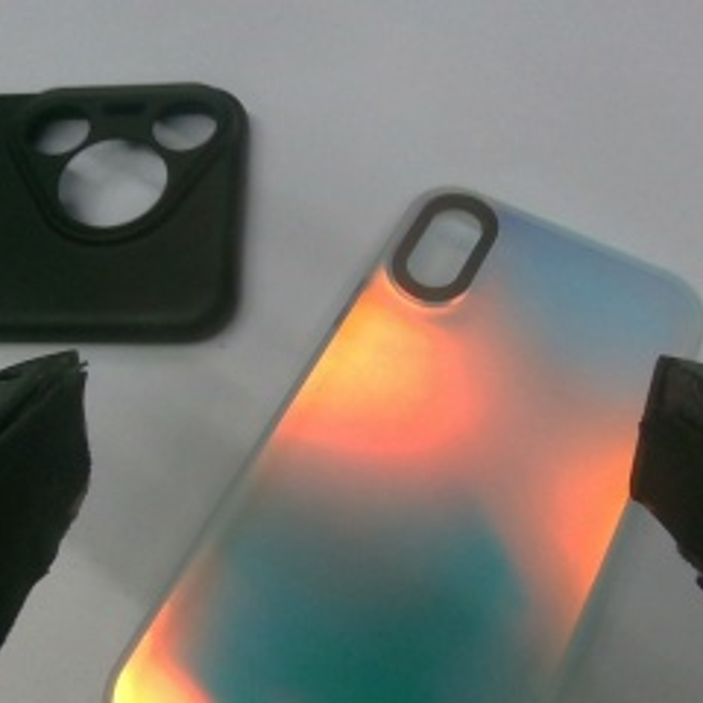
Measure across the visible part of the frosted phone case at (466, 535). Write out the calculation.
True size ~ 7.4 cm
Endpoints: (279, 418), (582, 607)
Size in the image = sqrt((582 - 279)**2 + (607 - 418)**2) = 357 px
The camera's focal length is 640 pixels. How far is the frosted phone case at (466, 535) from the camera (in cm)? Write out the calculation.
Depth = focal length * true size / size in the image = 640 * 7.4 / 357 = 13.3 cm
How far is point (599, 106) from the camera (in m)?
0.179
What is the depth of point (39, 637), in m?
0.132
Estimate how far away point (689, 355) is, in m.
0.148
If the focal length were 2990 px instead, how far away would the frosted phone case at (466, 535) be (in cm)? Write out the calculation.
Depth = focal length * true size / size in the image = 2990 * 7.4 / 357 = 62.0 cm
